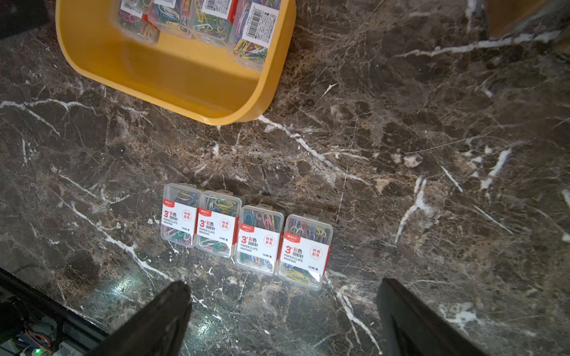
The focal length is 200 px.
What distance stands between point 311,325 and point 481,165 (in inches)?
9.73

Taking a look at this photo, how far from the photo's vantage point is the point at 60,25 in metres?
0.209

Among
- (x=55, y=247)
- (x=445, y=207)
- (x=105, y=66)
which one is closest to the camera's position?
(x=445, y=207)

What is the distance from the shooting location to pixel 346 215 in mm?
225

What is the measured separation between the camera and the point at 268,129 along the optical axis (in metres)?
0.235

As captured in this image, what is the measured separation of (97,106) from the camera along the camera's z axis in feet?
0.961

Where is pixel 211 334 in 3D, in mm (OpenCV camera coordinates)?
(-105, 213, 288)

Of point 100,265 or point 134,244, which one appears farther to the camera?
point 100,265

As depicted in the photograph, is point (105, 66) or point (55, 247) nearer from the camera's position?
point (105, 66)

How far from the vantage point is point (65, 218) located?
33.5cm

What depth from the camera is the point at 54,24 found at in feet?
0.965

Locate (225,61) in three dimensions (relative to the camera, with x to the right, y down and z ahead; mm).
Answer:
(-69, -127, 235)

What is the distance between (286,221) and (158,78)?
0.777ft

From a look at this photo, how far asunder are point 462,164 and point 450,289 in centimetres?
12.2

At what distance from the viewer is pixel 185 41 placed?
0.244 metres

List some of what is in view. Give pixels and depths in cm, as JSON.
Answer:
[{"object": "storage box", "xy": [172, 77], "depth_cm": 25.3}]

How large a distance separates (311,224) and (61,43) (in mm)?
319

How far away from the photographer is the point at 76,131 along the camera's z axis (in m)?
0.308
